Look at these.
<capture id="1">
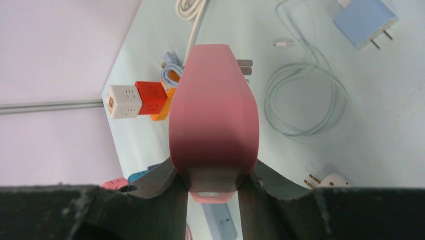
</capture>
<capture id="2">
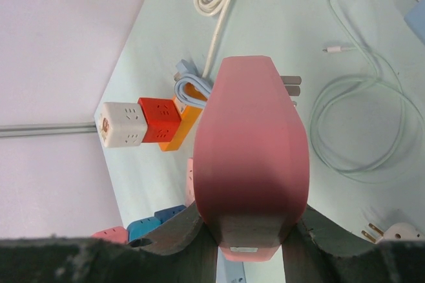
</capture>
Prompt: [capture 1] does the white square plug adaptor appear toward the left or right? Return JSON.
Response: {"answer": "left"}

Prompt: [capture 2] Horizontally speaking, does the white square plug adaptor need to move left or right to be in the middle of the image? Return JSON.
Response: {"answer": "right"}

